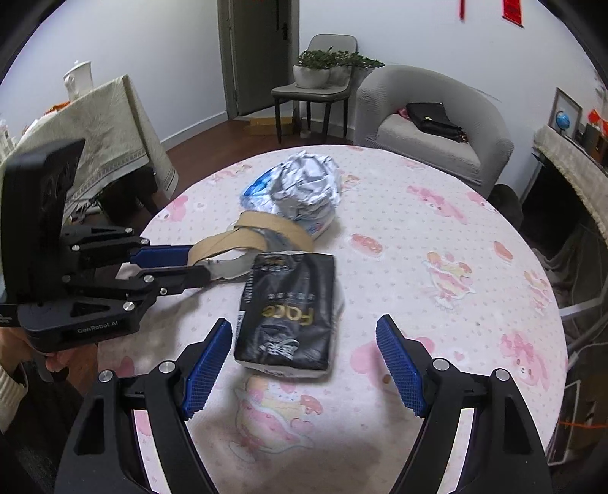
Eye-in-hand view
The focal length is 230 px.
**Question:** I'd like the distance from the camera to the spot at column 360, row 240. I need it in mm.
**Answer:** 204 mm

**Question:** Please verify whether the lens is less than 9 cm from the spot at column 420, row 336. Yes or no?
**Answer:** no

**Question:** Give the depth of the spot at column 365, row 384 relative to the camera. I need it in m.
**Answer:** 0.127 m

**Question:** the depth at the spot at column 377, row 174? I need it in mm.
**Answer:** 279 mm

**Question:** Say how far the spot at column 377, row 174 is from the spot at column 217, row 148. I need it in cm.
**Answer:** 163.6 cm

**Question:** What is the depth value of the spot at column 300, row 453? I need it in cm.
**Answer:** 9.9 cm

